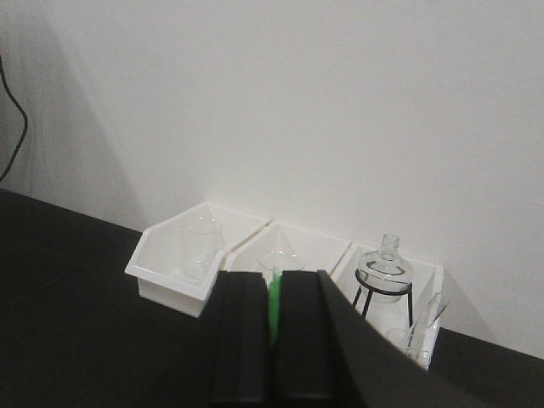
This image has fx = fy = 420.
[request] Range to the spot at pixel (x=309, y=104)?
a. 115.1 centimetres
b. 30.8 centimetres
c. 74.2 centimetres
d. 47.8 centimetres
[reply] c
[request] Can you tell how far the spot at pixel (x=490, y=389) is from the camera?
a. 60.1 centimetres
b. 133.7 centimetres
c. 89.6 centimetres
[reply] a
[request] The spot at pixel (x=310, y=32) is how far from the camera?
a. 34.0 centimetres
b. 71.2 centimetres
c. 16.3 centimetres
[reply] b
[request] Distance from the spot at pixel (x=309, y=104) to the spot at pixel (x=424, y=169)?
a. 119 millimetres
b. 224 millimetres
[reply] b
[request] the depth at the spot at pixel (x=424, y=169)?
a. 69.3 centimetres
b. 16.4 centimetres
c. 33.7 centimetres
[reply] a
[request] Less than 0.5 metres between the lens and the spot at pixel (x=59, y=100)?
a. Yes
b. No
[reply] b
